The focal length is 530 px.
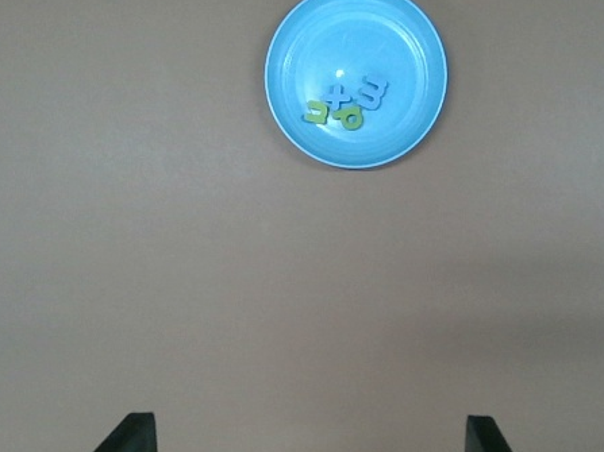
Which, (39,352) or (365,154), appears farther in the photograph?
(39,352)

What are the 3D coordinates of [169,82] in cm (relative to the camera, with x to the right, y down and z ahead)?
(-15.1, -16.4, 62.2)

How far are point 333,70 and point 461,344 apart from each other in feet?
1.16

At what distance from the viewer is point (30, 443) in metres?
0.66

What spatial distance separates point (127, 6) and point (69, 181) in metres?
0.21

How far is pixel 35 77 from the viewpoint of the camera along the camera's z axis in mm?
636

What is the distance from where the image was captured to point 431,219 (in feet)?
1.98

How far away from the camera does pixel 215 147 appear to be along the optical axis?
0.62 meters

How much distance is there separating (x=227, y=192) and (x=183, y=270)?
0.11 meters

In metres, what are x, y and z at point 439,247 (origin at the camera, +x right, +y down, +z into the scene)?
(0.162, 0.026, 0.603)

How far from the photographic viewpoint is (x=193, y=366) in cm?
63.8

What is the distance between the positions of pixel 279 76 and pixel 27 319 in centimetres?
41.9

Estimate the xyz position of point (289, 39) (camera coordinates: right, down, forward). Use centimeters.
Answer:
(-1.2, -20.6, 59.2)

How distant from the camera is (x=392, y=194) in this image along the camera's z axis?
60.5cm

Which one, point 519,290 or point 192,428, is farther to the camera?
point 192,428

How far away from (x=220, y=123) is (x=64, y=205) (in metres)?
0.21

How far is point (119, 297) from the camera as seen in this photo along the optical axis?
64.1cm

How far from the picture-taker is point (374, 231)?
609mm

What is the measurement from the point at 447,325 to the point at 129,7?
0.52 metres

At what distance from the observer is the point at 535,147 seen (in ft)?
1.93

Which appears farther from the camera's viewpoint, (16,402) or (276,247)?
(16,402)
